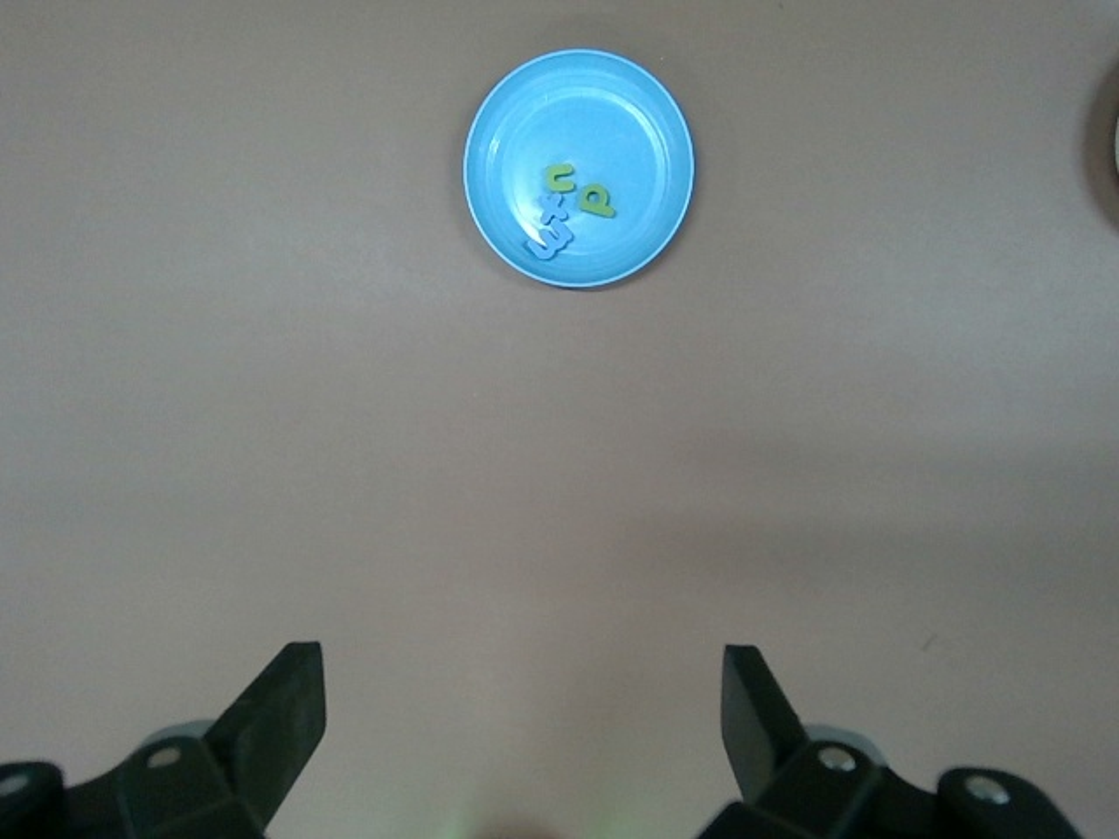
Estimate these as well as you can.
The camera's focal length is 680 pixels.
Grasp planning: width of the blue plate (mm)? Digits only.

198

Camera distance of the blue plate (mm)? Digits only.

600

